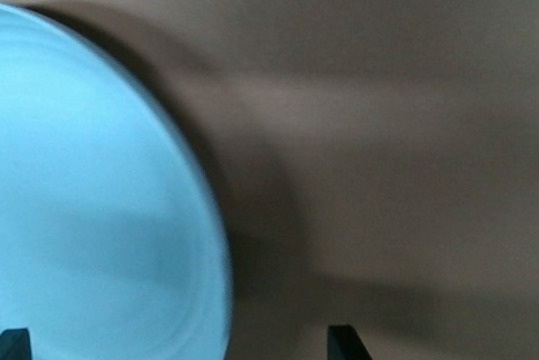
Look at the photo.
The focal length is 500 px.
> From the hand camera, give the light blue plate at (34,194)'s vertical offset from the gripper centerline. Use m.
up: 0.032
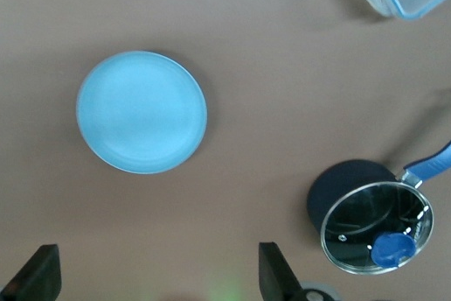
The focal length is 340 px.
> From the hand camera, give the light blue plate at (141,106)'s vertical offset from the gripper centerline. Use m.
up: 0.045
